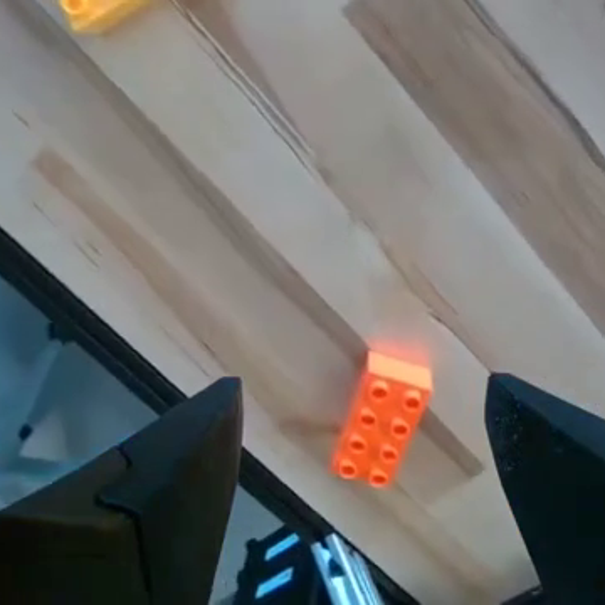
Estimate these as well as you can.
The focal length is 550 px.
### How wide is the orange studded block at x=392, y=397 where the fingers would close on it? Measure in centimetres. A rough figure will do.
3

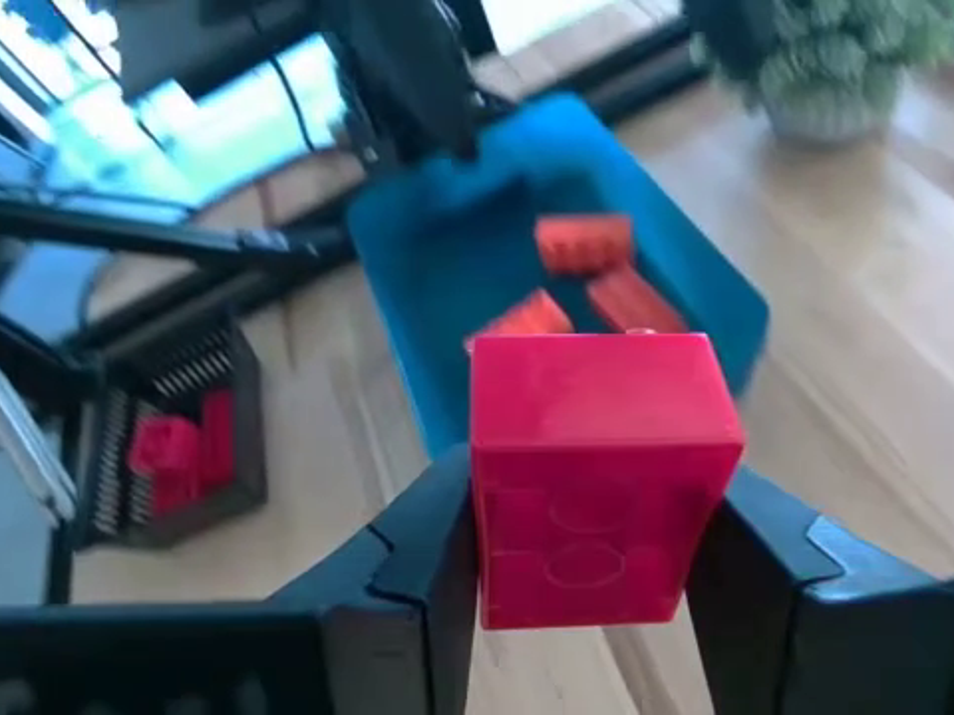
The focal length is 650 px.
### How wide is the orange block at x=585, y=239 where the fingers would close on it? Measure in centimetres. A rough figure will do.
4

